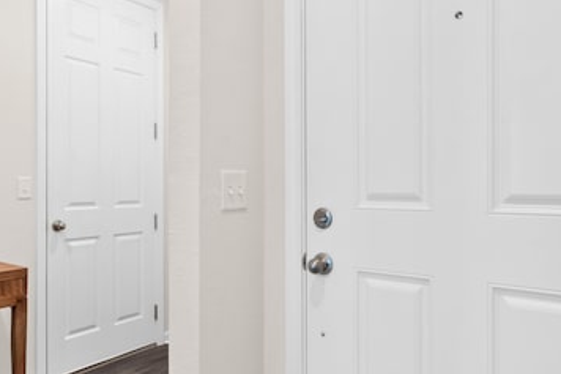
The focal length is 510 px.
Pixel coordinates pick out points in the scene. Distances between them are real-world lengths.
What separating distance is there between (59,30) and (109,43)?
1.21 feet

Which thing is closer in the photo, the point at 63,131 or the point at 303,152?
the point at 303,152

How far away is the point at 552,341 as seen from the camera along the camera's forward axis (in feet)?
3.62

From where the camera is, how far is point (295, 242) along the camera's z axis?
58.5 inches

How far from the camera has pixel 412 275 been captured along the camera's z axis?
1.29m

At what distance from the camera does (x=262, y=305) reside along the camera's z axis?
1.57m

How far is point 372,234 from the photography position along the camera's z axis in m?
1.35

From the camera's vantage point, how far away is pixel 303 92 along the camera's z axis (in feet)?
4.83

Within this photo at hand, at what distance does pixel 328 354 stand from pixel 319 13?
37.4 inches

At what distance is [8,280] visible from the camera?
2.30m

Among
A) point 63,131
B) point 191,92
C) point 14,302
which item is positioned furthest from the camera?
point 63,131

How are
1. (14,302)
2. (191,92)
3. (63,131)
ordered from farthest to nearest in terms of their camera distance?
(63,131) > (14,302) > (191,92)

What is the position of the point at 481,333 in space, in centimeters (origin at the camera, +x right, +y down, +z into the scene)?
(45, 33, 119)

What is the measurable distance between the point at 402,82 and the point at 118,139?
2.44 meters

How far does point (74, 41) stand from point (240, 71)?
6.51 ft

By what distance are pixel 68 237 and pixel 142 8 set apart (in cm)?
162

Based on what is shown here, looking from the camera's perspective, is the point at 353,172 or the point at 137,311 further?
the point at 137,311

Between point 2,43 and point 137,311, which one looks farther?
point 137,311

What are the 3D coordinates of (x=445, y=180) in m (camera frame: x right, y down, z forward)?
(0.39, -0.02, 1.23)

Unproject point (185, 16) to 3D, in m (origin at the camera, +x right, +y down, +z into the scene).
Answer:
(-0.26, -0.46, 1.38)

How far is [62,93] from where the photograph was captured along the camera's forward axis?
9.73 ft

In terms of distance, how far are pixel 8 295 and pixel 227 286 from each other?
1.40 meters

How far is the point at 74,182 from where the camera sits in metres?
3.05
